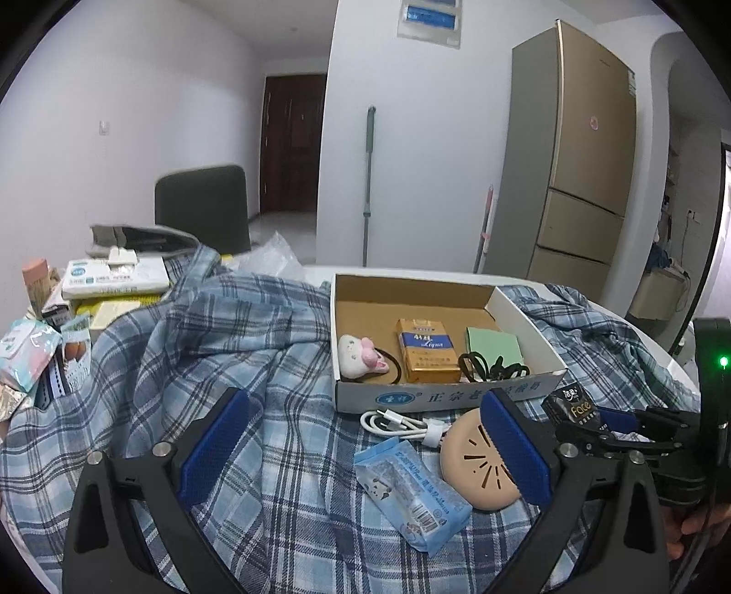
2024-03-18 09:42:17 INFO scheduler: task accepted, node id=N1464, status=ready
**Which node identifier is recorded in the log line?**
N1464

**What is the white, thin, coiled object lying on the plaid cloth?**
It is a white cable.

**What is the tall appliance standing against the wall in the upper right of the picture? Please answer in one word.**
Refrigerator

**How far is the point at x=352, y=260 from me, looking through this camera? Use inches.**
approx. 59.5 inches

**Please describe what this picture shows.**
The picture shows a table covered with a blue plaid cloth, bearing an open cardboard box and various small items, with dark gripper parts in the foreground and a room in the background.

